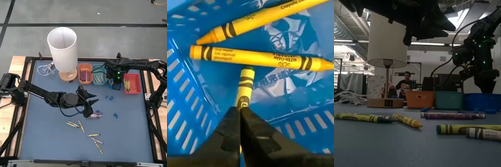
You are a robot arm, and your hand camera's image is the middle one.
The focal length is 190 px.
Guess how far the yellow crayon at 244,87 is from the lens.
Depth: 11.4 centimeters.
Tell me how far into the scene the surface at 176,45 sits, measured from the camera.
10.9 centimeters from the camera.
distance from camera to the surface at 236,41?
Somewhere near 11.6 centimeters.
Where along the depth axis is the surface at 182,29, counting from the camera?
Close to 10.3 centimeters.
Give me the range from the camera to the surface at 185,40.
10.9 centimeters, roughly.
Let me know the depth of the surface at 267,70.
That's 12.6 centimeters.
